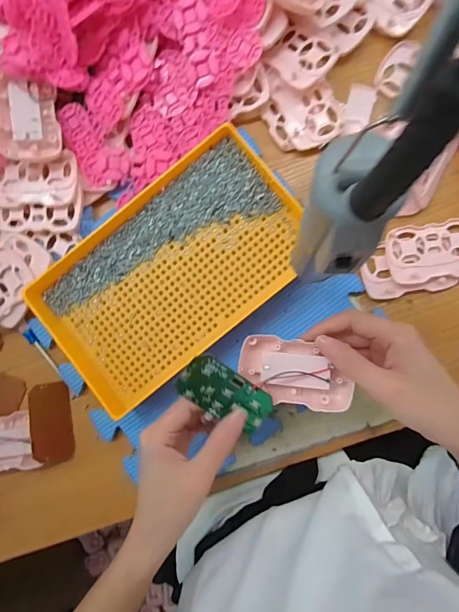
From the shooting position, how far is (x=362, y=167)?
386 millimetres

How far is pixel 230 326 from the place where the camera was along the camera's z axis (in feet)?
1.210

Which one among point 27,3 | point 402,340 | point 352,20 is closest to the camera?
point 402,340

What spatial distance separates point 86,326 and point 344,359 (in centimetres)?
23.9

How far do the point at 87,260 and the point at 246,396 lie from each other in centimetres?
20.0

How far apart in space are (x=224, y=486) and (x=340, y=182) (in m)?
0.318

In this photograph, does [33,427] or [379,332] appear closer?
[379,332]

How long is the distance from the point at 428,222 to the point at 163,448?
1.021 ft

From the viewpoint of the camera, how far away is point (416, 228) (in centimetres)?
37.3

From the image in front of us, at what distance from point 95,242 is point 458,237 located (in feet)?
1.121

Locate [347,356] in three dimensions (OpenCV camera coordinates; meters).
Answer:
(0.087, 0.037, 0.290)

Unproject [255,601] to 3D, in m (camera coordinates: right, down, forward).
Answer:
(0.017, 0.200, 0.266)

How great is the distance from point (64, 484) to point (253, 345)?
24.6 cm

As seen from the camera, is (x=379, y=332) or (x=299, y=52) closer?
(x=379, y=332)

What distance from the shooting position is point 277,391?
0.320 metres

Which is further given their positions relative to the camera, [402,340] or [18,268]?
[18,268]

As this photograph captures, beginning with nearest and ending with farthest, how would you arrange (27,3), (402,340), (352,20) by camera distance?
1. (402,340)
2. (27,3)
3. (352,20)

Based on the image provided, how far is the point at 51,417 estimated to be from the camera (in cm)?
38.5

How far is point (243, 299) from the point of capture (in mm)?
368

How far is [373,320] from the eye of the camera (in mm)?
289

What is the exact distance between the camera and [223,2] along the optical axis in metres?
0.350

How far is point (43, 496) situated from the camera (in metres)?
0.392

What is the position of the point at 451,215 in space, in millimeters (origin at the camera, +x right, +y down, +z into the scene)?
(211, -86, 376)
